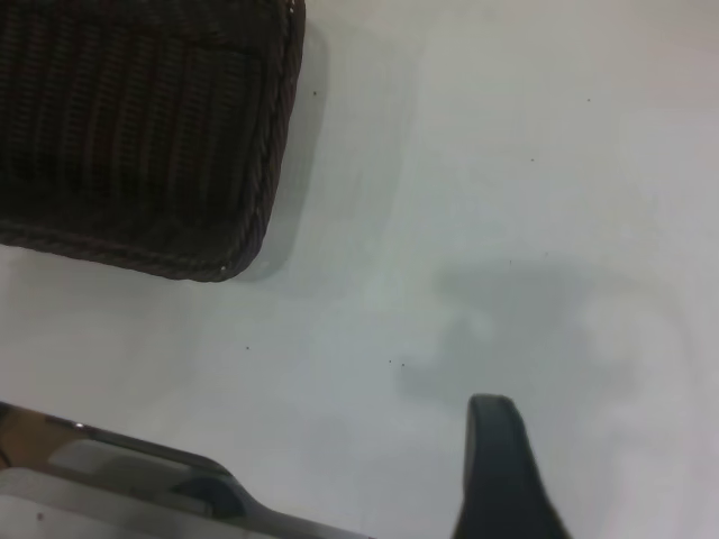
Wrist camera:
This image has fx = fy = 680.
The distance from the camera to the point at <279, 156> is 42.4 centimetres.
The camera sees the silvery metal bar at <114, 472> at a depth of 99.3 centimetres.
The estimated depth of the point at <272, 305> from the camera is 51.8 centimetres.
The z-distance from the camera to the point at <299, 81> is 52.2 centimetres.
Seen from the camera, the point at <489, 110> lies at a depth of 50.8 centimetres.
The camera is separated from the point at <247, 248> by 42.0 centimetres.
The depth of the point at <424, 284> is 50.8 centimetres.
